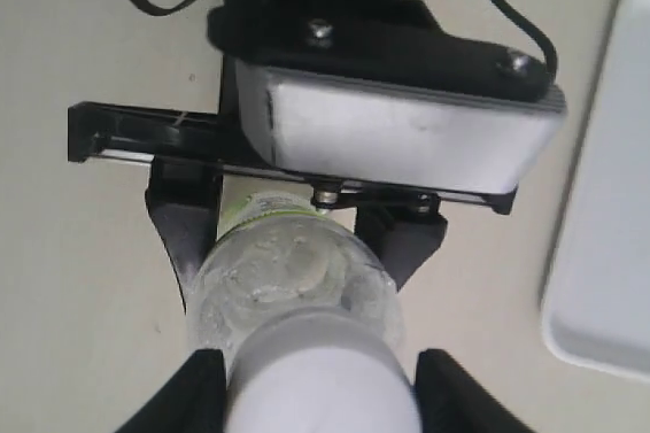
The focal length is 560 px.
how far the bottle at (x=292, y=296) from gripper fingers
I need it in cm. Around 3.5 centimetres, I'd say.
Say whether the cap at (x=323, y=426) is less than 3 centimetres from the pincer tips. yes
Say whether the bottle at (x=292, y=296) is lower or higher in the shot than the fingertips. In the shot, the bottle at (x=292, y=296) appears higher than the fingertips.
